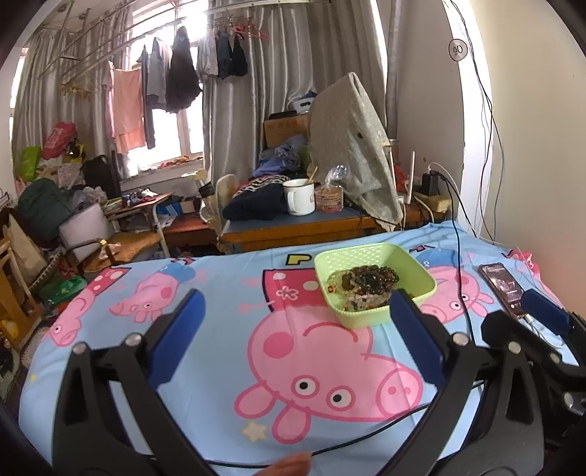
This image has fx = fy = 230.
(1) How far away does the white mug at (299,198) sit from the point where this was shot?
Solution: 60.0 cm
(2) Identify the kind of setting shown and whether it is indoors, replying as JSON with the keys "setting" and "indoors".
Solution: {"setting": "cluttered room in a home", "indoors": true}
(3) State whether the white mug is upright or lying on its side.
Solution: The white mug is standing upright.
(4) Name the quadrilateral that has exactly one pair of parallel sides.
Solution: A trapezoid (trapezium in British English)
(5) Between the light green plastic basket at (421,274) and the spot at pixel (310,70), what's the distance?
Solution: 184.1 cm
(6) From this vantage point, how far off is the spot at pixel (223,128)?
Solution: 151.3 cm
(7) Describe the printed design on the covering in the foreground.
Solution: Pink cartoon pigs on light blue
